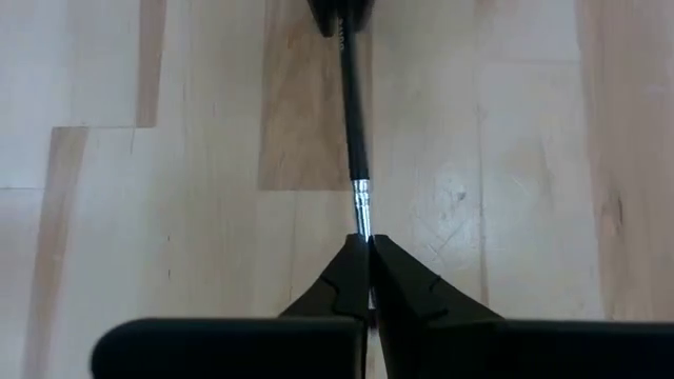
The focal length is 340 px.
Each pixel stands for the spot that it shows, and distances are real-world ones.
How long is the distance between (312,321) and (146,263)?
0.12 m

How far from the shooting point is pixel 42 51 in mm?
144

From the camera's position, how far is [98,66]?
0.14m

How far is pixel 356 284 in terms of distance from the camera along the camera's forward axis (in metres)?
0.07

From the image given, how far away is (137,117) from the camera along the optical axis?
0.14 metres

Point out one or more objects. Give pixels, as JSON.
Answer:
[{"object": "thin dark paintbrush", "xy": [353, 105]}, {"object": "metal ferrule", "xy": [360, 205]}]

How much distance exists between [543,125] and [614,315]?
77mm

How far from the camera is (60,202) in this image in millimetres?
135

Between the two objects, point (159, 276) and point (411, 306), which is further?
point (159, 276)

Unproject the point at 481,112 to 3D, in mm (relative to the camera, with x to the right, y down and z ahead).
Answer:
(59, -32, 139)

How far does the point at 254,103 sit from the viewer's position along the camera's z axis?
0.14 metres

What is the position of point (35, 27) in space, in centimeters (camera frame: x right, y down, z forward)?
(-13.0, -7.0, 14.6)

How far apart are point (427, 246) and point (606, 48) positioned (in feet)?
0.37

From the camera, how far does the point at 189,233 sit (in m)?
0.13

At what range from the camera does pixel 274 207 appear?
134 mm

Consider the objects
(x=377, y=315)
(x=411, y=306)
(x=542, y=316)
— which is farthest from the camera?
(x=542, y=316)

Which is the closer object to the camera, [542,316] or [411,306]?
[411,306]

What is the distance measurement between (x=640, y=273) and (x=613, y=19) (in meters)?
0.10
